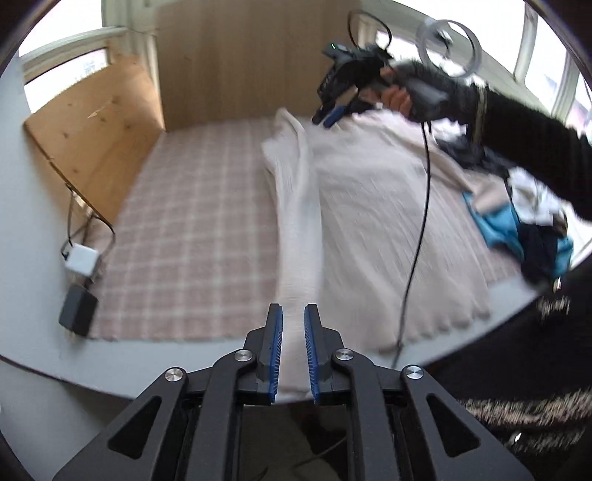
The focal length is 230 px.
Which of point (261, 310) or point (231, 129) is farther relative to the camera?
point (231, 129)

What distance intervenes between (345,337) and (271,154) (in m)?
0.308

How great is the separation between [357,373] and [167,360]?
22.2 cm

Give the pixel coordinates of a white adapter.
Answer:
(82, 261)

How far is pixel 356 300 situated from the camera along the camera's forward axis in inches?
10.01

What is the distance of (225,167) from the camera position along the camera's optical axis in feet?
1.248

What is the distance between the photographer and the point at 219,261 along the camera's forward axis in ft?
0.897

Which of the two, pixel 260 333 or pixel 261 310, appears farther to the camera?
pixel 261 310

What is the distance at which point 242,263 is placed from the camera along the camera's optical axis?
10.79 inches

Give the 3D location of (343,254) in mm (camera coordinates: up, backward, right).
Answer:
(-5, -289, 66)

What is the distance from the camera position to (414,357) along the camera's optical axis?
216 millimetres

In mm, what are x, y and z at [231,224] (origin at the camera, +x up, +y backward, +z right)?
(36, -306, -85)

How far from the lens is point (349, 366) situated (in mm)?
70

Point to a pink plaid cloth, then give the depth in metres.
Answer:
(192, 241), 0.288 metres

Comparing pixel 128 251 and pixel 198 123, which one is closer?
pixel 128 251

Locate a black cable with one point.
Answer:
(421, 235)

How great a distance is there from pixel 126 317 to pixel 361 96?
1.406 feet

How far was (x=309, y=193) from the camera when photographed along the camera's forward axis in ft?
1.055

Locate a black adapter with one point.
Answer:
(78, 311)

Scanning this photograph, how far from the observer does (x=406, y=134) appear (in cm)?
53.2

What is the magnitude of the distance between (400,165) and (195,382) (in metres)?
0.501

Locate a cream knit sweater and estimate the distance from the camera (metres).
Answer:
(389, 229), 0.316 metres
